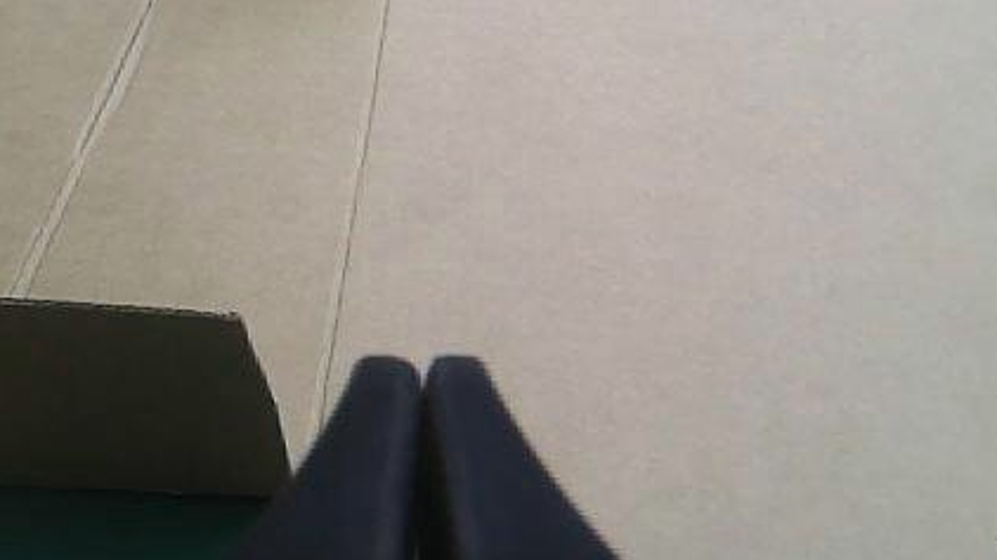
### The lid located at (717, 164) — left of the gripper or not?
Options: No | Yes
No

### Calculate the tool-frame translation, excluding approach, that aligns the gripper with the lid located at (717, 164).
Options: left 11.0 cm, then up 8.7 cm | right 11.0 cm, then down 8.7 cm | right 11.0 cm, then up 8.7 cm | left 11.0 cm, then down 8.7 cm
right 11.0 cm, then down 8.7 cm

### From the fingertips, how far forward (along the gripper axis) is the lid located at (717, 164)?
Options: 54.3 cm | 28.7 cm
28.7 cm

